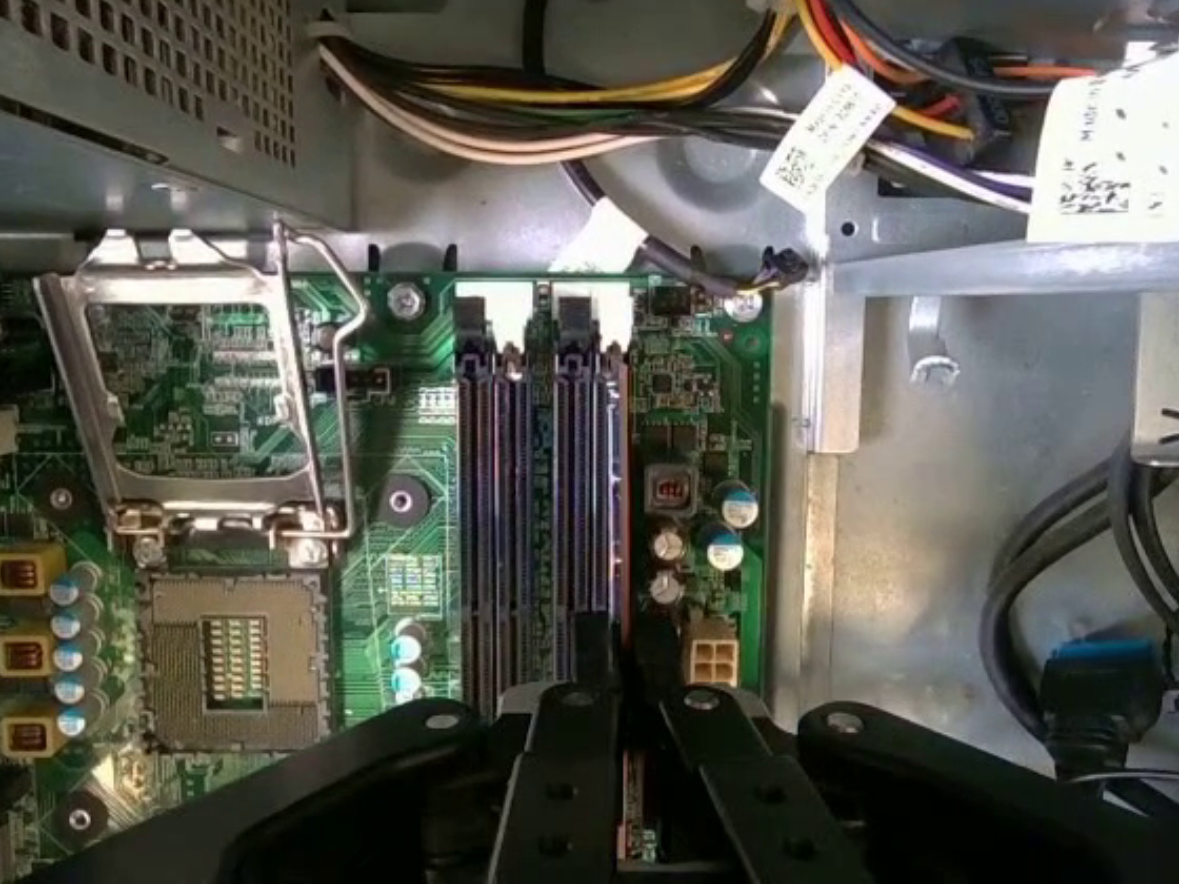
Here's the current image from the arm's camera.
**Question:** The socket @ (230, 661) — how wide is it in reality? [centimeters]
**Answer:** 4.0 centimeters

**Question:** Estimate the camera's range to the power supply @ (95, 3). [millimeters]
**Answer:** 81 millimeters

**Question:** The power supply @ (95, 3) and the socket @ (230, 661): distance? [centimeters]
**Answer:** 14.7 centimeters

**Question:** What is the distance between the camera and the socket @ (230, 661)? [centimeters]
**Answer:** 18.5 centimeters

